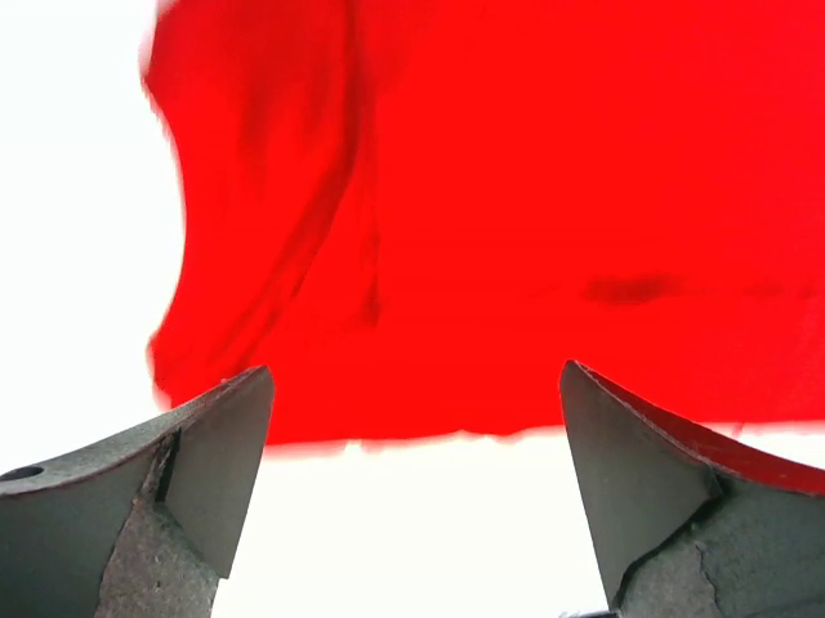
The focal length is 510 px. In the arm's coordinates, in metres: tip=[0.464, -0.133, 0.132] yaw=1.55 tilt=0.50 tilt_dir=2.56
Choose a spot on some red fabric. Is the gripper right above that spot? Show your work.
Red fabric: at (451, 198)
Going straight down, the gripper lands at: (351, 253)
Gap right in the picture ≈ 0.050 m
Gap up in the picture ≈ 0.024 m
Picture right, in the arm's axes = (cos(yaw), sin(yaw)) = (cos(1.55), sin(1.55)) = (0.021, 1.000)
Picture up, in the arm's axes = (-sin(yaw), cos(yaw)) = (-1.000, 0.021)
Move = gap right × picture right + gap up × picture up = 0.050 × (0.021, 1.000) + 0.024 × (-1.000, 0.021) = (-0.023, 0.051) m
Goal = tip + move = (0.464, -0.133) + (-0.023, 0.051) = (0.441, -0.082) m
Length of the move = √((-0.023)² + 0.051²) = 0.056 m
Lined up (within 0.02 m)? 0.056 ≥ 0.02, so no
